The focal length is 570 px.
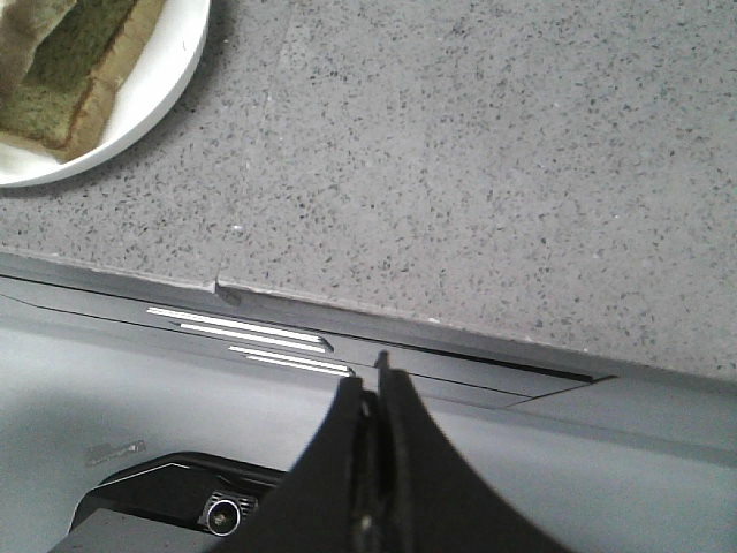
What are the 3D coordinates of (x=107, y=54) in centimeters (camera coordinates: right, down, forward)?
(-11.8, -9.5, 26.2)

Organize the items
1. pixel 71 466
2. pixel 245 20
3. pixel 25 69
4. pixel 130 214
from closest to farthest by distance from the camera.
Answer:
pixel 25 69 < pixel 130 214 < pixel 245 20 < pixel 71 466

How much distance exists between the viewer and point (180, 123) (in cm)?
27.4

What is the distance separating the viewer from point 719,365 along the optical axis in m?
0.226

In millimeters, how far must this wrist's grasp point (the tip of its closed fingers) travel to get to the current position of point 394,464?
36

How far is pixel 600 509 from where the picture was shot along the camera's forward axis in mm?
944

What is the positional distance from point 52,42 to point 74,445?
1.062m

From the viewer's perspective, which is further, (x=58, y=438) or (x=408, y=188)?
(x=58, y=438)

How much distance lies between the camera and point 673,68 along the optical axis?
0.868 feet

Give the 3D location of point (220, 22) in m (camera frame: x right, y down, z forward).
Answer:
(-0.073, -0.122, 0.289)

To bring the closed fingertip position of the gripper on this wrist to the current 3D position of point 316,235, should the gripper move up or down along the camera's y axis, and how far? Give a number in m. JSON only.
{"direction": "up", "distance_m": 0.044}

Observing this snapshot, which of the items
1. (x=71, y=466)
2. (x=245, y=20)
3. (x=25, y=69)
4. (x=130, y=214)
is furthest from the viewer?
(x=71, y=466)

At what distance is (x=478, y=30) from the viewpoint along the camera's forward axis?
0.911 feet

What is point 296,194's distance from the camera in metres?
0.260

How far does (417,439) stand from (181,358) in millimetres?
1137

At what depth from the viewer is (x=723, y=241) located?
240mm

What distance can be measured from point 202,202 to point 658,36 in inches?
8.96

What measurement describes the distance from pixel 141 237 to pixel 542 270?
0.586 feet

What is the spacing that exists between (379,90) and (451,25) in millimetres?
50

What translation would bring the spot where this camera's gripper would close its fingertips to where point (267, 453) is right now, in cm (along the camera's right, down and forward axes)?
(-19.0, 33.3, 97.8)

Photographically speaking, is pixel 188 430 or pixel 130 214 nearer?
pixel 130 214

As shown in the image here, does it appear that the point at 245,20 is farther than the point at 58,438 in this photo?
No

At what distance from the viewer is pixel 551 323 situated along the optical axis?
9.26 inches

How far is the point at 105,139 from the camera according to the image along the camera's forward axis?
10.43 inches

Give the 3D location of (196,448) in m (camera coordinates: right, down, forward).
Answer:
(-0.326, 0.359, 1.104)

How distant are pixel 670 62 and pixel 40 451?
4.088ft

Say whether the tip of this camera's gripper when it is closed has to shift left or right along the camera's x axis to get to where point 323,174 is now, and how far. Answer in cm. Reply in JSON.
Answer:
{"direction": "left", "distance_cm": 2.2}
